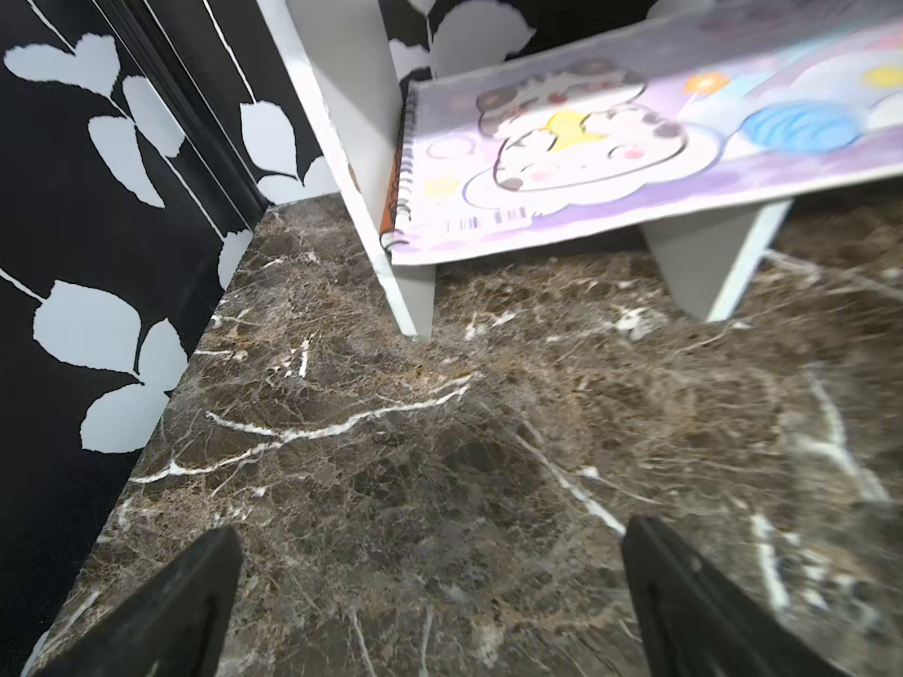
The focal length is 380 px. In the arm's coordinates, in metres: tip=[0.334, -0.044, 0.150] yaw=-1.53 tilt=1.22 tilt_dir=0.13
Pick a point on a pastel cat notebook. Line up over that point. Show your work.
Pastel cat notebook: pixel (754, 102)
Where the gripper would land: (482, 621)
Error right in the image ≈ 0.163 m
Error up in the image ≈ 0.167 m
Image right, in the arm's axes = (cos(yaw), sin(yaw)) = (cos(-1.53), sin(-1.53)) = (0.041, -0.999)
Image up, in the arm's axes = (-sin(yaw), cos(yaw)) = (0.999, 0.041)
Move = error right · image right + error up · image up = 0.163 · (0.041, -0.999) + 0.167 · (0.999, 0.041) = (0.174, -0.156) m
New position = tip + move = (0.334, -0.044) + (0.174, -0.156) = (0.508, -0.200) m
Distance to move = √(0.174² + (-0.156)²) = 0.234 m
Lined up to begin with (within 0.02 m)? 0.234 ≥ 0.02, so no
